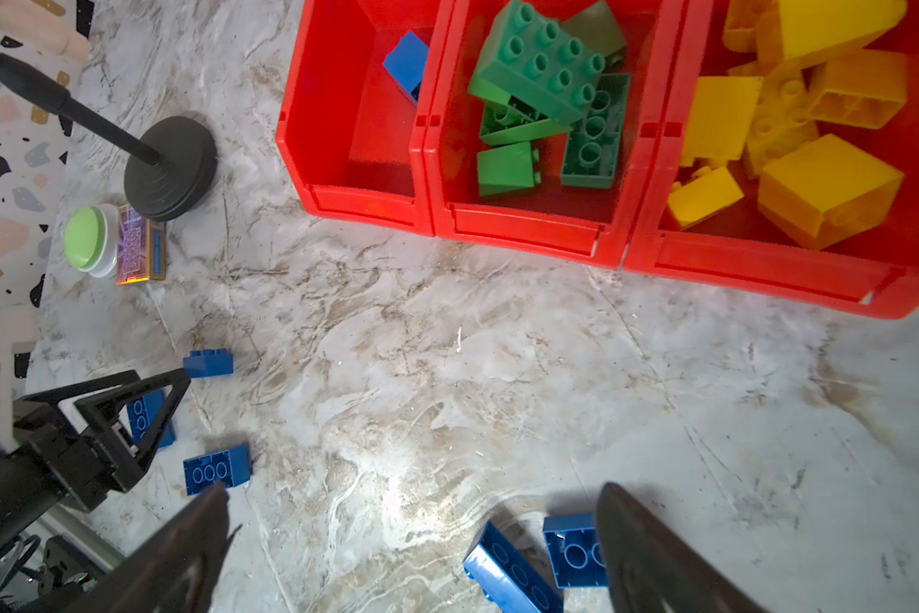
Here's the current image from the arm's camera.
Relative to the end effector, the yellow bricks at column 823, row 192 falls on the right.
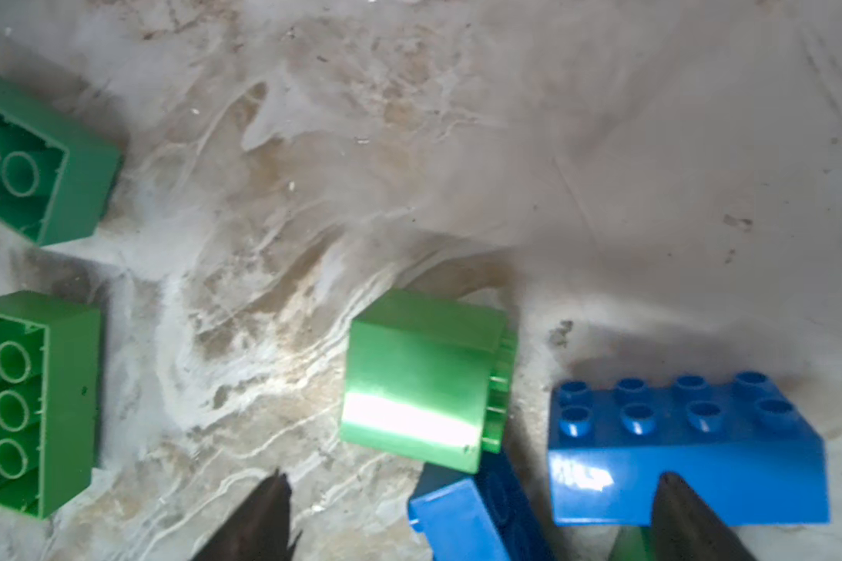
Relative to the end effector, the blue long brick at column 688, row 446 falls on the right.
